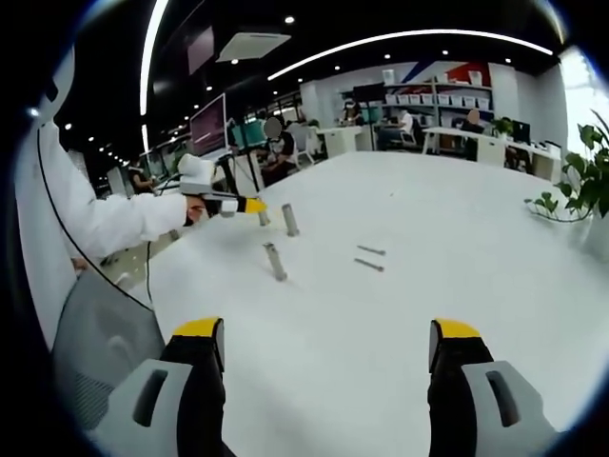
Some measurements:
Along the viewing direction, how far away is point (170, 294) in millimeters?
311 millimetres
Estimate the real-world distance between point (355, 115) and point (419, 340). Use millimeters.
4749 millimetres
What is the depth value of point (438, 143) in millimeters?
3855 millimetres
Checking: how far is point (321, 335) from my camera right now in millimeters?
215 millimetres
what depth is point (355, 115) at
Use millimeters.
3960 millimetres
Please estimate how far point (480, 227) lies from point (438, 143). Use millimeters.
4851 millimetres
